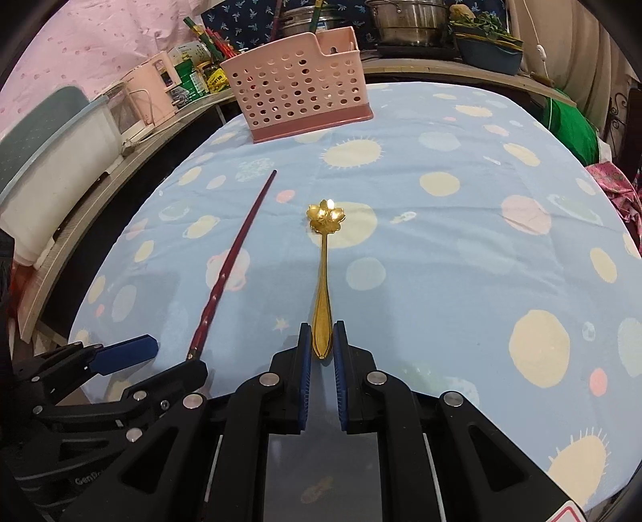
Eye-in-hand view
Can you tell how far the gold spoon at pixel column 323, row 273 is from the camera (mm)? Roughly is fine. 158 millimetres
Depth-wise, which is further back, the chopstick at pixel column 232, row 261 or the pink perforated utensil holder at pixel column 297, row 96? the pink perforated utensil holder
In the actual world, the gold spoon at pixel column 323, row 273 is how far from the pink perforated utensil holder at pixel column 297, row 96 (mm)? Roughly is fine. 266 millimetres
